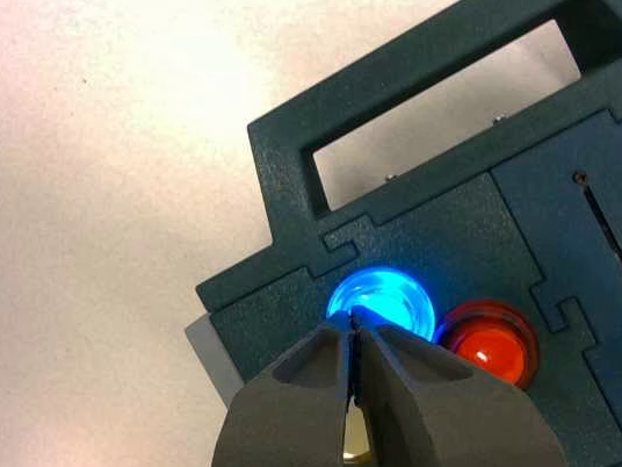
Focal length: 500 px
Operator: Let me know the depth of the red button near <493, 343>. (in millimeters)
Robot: 142 mm
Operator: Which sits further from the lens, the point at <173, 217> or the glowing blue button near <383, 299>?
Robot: The point at <173, 217>
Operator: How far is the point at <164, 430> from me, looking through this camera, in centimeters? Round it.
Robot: 27 cm
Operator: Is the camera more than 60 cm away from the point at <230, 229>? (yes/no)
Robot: No
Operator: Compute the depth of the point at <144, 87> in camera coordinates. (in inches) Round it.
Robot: 10 in
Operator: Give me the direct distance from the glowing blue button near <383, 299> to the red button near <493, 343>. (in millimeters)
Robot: 34 mm
